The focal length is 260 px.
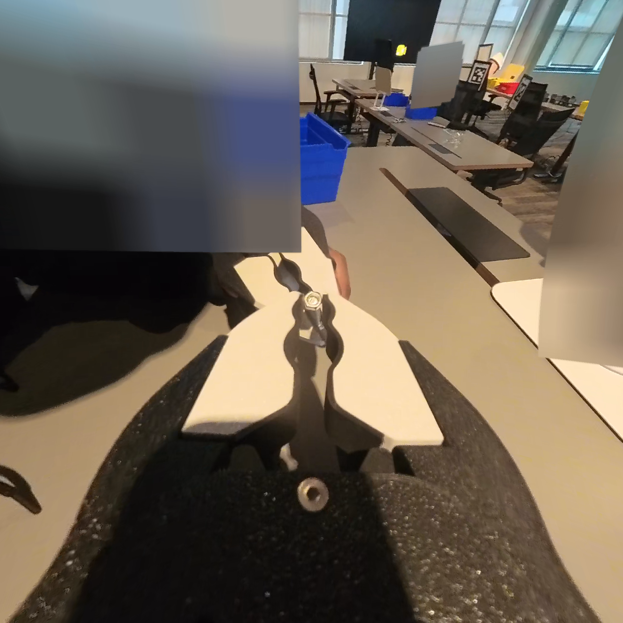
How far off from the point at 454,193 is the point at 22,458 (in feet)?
2.409

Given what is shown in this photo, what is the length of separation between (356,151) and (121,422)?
78.1 centimetres

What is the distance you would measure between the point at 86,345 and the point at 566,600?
0.357 m

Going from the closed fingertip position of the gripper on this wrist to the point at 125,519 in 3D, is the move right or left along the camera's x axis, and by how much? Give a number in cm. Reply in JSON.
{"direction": "left", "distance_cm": 3.4}

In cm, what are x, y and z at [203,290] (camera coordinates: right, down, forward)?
(-13.7, -2.6, 33.2)

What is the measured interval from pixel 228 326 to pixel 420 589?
282 millimetres

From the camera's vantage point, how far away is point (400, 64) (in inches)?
166.84

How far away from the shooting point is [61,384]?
0.242m

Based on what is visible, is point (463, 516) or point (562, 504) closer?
point (463, 516)

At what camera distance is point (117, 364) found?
0.258m

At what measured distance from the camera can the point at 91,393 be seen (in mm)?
238

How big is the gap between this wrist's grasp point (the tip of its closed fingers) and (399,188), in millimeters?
538

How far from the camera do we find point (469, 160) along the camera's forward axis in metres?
2.108

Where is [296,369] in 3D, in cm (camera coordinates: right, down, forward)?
(-1.4, 5.5, 24.7)

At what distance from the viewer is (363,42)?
13.423 ft

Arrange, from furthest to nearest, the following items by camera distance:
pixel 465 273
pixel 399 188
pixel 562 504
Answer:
pixel 399 188 > pixel 465 273 > pixel 562 504

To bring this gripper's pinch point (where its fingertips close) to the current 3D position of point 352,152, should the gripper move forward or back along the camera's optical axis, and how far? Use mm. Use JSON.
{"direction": "forward", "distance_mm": 564}

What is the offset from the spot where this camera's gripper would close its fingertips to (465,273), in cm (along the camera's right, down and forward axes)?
(22.1, -4.4, 23.1)

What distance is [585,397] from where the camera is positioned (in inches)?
9.87

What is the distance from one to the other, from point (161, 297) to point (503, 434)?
1.263 ft

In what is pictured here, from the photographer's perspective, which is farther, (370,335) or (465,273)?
(465,273)

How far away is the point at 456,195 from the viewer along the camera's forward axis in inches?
21.68

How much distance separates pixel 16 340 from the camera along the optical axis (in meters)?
0.271

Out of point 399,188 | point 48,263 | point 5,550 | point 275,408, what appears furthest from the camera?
point 399,188

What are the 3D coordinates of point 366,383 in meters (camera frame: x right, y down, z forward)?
(0.016, 0.021, 0.075)

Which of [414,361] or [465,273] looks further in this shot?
[465,273]

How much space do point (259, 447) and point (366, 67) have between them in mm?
6637
